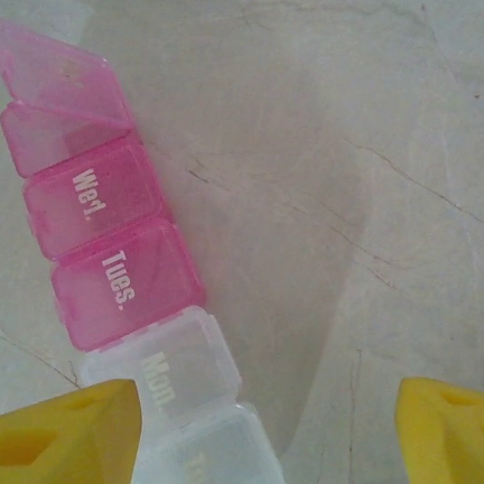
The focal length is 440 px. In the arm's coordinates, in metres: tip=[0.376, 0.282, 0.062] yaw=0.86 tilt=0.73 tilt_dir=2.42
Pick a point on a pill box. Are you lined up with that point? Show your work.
Pill box: at (104, 248)
Spot straight below the gripper: (267, 388)
Offset right in the picture ≈ -0.047 m
Offset up in the picture ≈ 0.041 m
Picture right, in the arm's axes = (cos(yaw), sin(yaw)) = (cos(0.86), sin(0.86)) = (0.652, 0.758)
Picture up, in the arm's axes = (-sin(yaw), cos(yaw)) = (-0.758, 0.652)
Move = offset right · picture right + offset up · picture up = -0.047 · (0.652, 0.758) + 0.041 · (-0.758, 0.652) = (-0.062, -0.009) m
Target = tip + move = (0.376, 0.282) + (-0.062, -0.009) = (0.314, 0.273) m
Length of the move = √((-0.062)² + (-0.009)²) = 0.063 m
Lined up (within 0.02 m)? 0.063 ≥ 0.02, so no
